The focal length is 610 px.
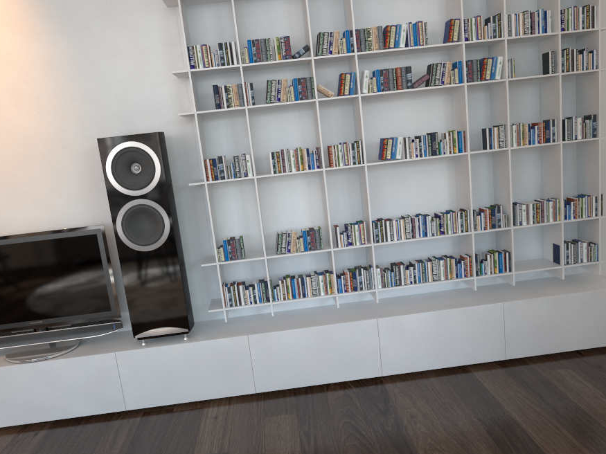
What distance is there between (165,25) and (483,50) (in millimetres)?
1596

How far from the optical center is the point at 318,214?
128 inches

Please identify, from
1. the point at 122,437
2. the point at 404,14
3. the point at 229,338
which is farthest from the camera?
the point at 404,14

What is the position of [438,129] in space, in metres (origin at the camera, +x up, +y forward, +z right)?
(0.51, 3.24, 0.71)

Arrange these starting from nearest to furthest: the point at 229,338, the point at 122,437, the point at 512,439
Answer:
the point at 512,439, the point at 122,437, the point at 229,338

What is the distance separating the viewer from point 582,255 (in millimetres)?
3165

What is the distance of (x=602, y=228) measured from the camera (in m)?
3.37

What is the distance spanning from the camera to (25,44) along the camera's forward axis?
120 inches

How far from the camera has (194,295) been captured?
10.7ft

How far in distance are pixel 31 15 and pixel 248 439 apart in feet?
7.33

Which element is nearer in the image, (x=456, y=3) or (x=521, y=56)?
(x=456, y=3)

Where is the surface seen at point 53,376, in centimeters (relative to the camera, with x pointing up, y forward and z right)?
(-72, 292, -120)

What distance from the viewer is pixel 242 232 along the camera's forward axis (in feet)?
10.7

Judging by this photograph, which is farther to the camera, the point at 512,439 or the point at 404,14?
the point at 404,14

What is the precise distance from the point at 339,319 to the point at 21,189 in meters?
1.73

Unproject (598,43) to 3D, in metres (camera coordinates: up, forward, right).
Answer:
(0.88, 3.01, 1.43)

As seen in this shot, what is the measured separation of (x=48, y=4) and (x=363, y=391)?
2393 millimetres

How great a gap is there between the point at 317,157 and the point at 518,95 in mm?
1134

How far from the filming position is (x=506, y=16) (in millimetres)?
2973

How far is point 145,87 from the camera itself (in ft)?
10.2

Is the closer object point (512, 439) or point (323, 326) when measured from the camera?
point (512, 439)

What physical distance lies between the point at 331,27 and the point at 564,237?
169cm

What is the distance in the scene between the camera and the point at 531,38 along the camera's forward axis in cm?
305
